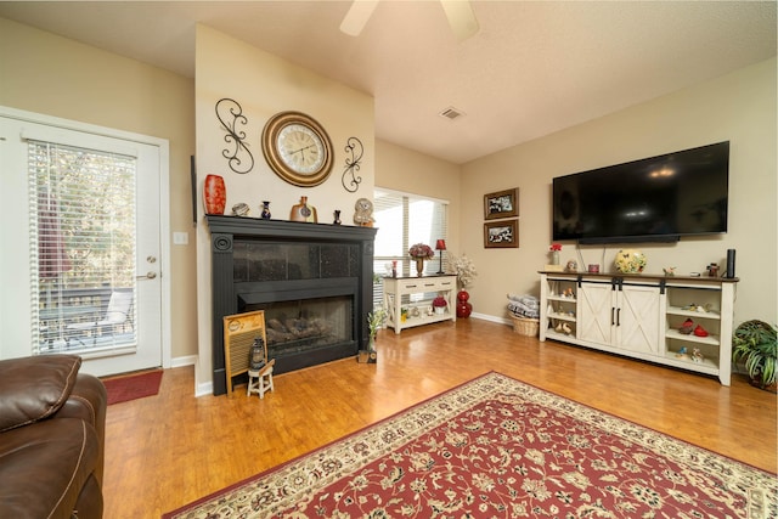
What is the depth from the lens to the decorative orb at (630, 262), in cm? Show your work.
Edge pixels: (613, 261), (647, 261)
True size across the view ≈ 35.3 cm
Apparent size = 647 - 613 = 34 px
Focal length ≈ 270 px
Depth = focal length · true size / apparent size = 270 · 35.3 / 34 = 280.3 cm
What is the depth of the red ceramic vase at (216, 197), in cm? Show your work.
Edge pixels: (215, 174), (215, 215)
True size across the view ≈ 29.5 cm
Apparent size = 215 - 174 = 41 px
Depth = focal length · true size / apparent size = 270 · 29.5 / 41 = 194.3 cm
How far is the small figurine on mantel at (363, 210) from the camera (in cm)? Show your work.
Edge pixels: (363, 197), (363, 226)
True size across the view ≈ 29.3 cm
Apparent size = 226 - 197 = 29 px
Depth = focal length · true size / apparent size = 270 · 29.3 / 29 = 272.8 cm
